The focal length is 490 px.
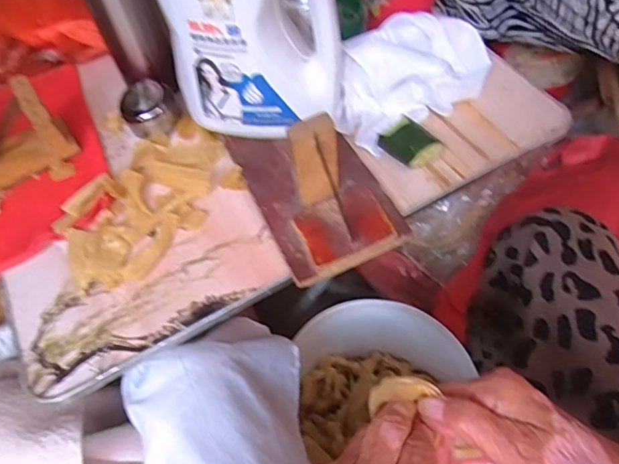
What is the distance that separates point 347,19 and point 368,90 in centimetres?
14.2

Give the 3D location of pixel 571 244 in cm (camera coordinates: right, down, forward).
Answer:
(23.6, 1.2, 44.0)

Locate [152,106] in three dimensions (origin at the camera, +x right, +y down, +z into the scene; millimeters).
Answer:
(-178, -142, 558)

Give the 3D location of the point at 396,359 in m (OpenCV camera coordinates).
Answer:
(0.144, 0.212, 0.808)

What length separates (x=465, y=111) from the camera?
55.7 centimetres

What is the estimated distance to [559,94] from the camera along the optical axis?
4.042 feet

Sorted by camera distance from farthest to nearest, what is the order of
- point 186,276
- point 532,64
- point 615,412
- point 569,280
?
point 532,64 → point 186,276 → point 569,280 → point 615,412

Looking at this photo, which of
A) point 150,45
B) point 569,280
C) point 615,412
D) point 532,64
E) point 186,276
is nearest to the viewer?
point 615,412

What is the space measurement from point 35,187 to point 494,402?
0.508 meters

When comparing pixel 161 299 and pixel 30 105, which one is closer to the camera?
pixel 161 299

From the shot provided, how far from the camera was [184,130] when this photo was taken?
574 mm

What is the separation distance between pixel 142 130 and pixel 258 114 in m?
0.156

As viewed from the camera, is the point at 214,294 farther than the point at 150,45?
No

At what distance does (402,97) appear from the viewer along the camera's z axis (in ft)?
1.788

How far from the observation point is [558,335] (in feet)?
1.363

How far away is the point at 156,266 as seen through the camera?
476mm

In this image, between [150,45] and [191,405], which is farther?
[150,45]

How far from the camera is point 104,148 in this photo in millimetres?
574

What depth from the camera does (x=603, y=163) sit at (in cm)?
86.1

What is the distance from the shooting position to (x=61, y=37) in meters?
0.596

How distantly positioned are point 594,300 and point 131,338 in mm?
400

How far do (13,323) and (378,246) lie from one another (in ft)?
1.141
